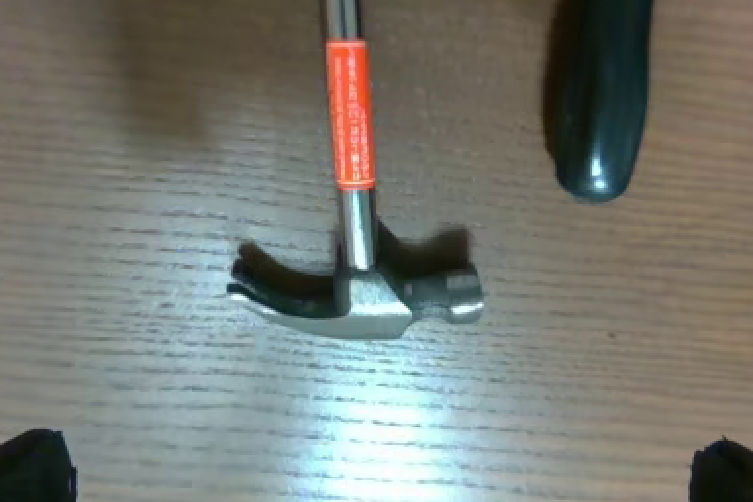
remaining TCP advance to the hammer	71 millimeters
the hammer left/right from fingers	left: 4 millimeters
